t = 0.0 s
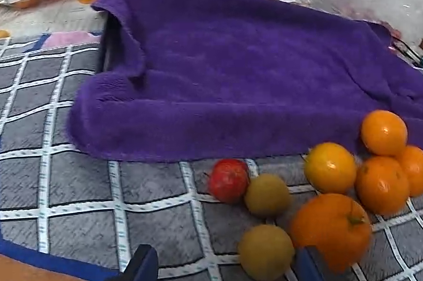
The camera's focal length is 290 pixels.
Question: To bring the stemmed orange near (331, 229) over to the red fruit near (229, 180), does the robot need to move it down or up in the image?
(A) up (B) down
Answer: A

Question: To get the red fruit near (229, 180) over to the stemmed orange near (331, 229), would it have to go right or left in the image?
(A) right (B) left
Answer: A

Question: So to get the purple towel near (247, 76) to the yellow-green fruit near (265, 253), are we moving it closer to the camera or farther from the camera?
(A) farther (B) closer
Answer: B

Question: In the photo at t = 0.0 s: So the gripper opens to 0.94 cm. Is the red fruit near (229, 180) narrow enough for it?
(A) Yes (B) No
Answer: B

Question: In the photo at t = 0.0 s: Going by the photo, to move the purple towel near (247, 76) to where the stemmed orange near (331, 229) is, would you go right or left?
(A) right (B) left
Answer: A

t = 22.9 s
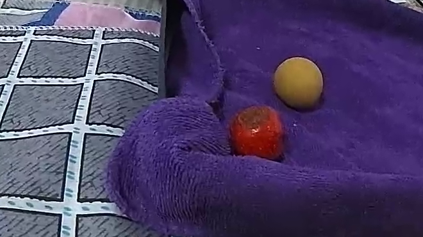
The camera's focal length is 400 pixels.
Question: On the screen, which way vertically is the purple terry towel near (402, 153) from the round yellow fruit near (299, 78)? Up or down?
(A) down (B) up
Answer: A

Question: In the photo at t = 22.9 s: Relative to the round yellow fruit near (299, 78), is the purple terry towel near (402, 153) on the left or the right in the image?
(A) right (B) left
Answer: A

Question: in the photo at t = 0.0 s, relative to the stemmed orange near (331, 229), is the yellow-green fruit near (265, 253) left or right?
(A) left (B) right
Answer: A

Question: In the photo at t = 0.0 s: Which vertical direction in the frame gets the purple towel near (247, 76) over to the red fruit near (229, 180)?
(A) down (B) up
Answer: A

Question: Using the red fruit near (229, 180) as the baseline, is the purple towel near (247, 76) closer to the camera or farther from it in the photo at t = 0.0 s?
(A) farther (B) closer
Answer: A

